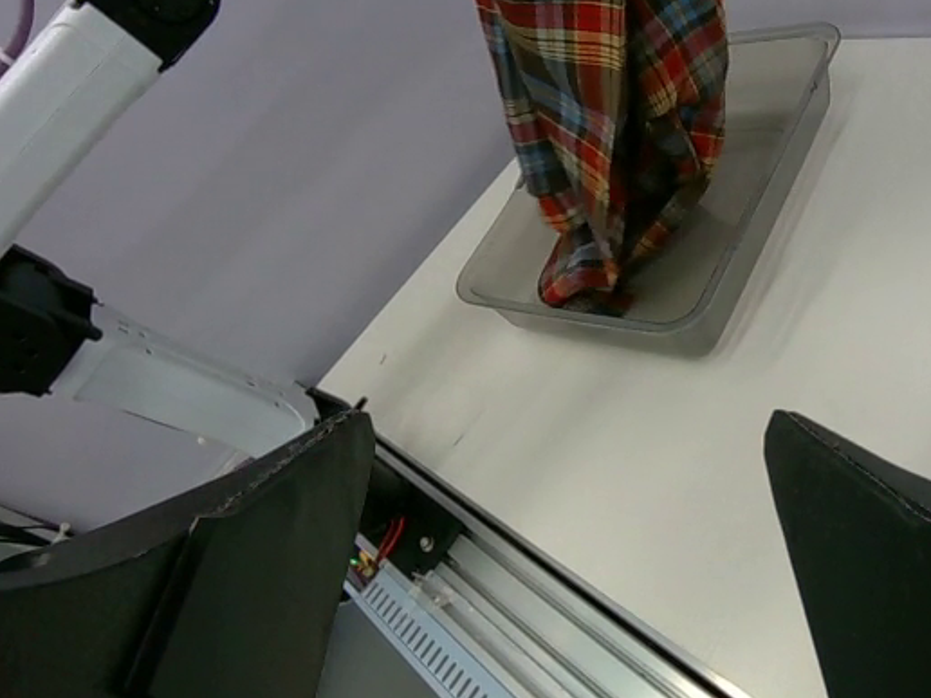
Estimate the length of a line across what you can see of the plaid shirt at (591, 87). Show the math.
Physical size ≈ 18.5 cm
Edge pixels: (504, 101), (725, 67)
Apparent size = √((725 − 504)² + (101 − 67)²) = 224 px
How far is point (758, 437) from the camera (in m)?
0.587
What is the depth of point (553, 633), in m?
0.564
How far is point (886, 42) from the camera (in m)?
0.828
